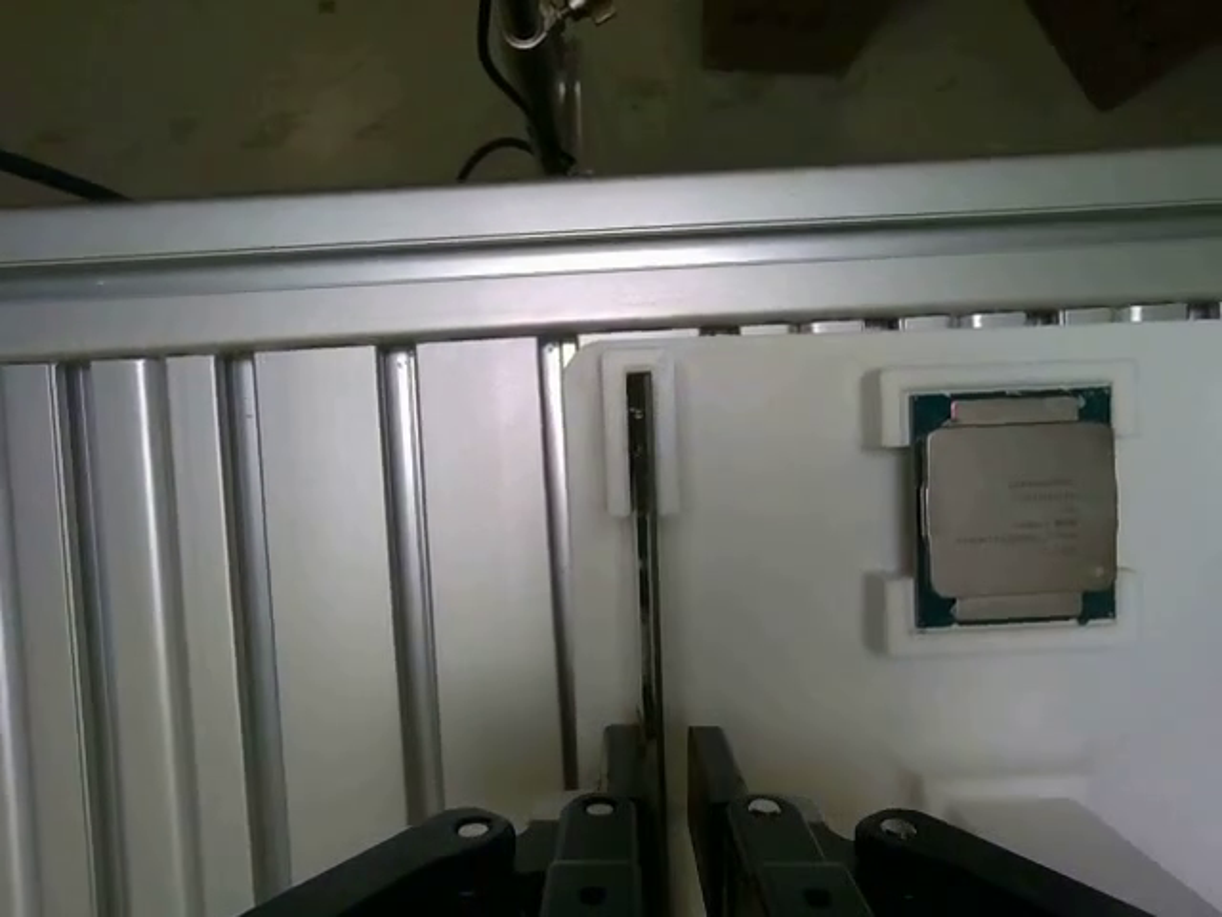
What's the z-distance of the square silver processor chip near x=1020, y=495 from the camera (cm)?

Depth: 16.2cm.

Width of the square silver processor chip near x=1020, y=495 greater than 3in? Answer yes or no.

no

